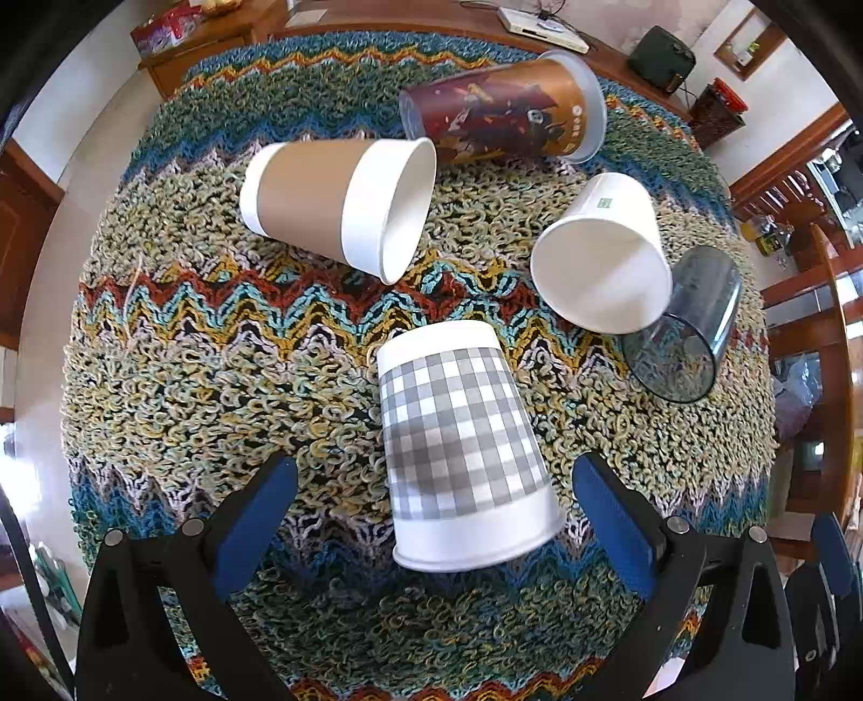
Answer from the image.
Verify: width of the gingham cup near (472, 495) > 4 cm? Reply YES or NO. YES
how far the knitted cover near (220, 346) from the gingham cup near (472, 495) 15.3 cm
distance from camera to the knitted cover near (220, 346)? 15.9 cm
